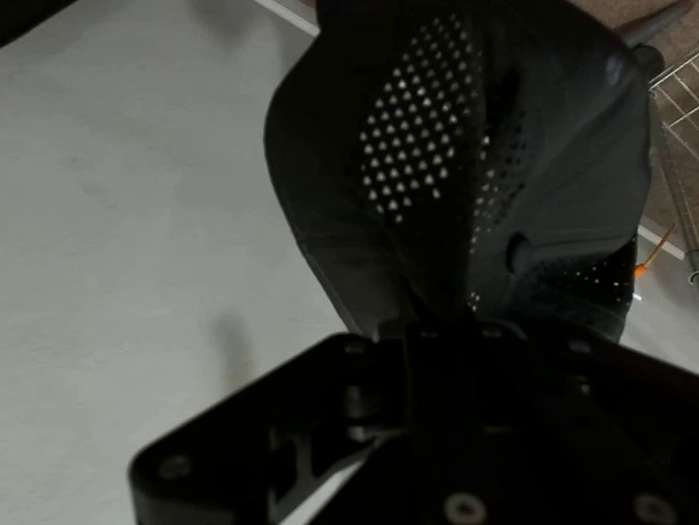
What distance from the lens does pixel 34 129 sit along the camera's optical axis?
71.7 cm

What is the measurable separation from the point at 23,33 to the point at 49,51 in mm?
45

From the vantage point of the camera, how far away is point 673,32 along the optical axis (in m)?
1.033

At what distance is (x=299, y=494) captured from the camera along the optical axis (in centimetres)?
10.6

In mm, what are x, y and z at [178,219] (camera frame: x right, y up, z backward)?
(-243, 61, -754)

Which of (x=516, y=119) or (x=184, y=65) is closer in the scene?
(x=516, y=119)

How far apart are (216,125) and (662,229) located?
3.613ft

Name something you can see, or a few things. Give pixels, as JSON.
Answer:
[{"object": "cap", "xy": [453, 167]}]

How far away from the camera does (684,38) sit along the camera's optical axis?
103.3 centimetres

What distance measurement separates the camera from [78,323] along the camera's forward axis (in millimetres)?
614

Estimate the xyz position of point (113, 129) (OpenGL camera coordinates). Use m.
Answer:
(-0.347, 0.196, -0.778)

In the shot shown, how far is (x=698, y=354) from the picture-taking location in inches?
48.03

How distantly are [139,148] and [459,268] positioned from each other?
0.744m

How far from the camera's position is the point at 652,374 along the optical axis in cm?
11.1

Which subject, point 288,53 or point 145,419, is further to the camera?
point 288,53

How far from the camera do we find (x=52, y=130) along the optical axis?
2.390 ft

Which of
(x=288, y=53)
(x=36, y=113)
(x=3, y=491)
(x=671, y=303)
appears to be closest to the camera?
(x=3, y=491)

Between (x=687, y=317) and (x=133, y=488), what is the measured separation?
4.735ft
